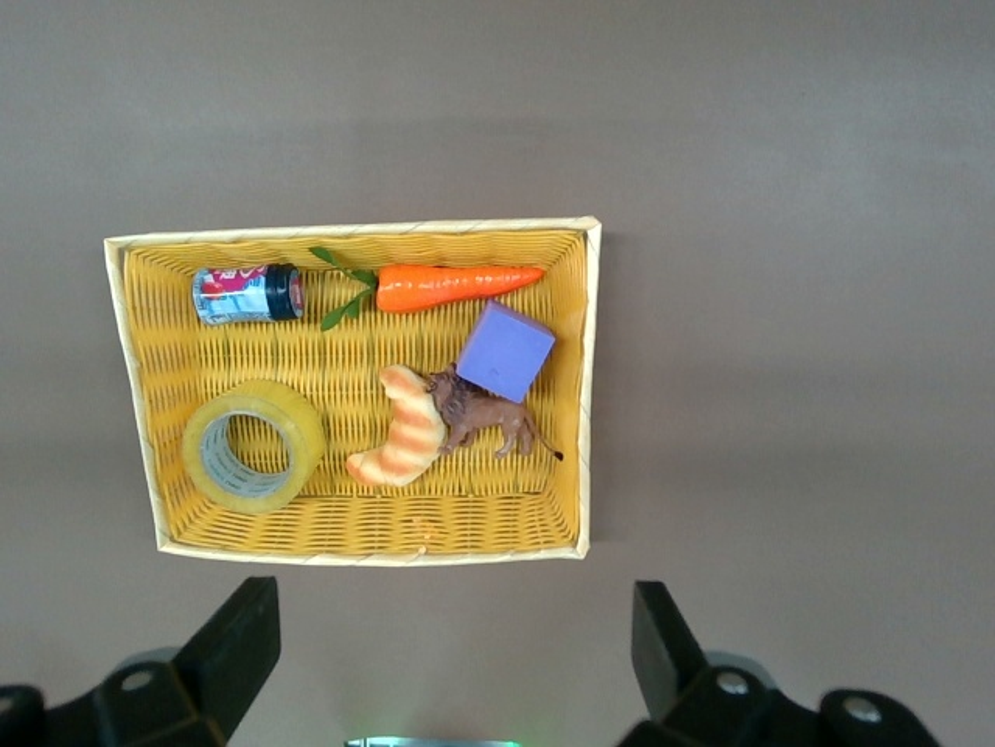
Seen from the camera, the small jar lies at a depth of 19 inches.
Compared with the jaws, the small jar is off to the left.
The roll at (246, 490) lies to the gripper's left.
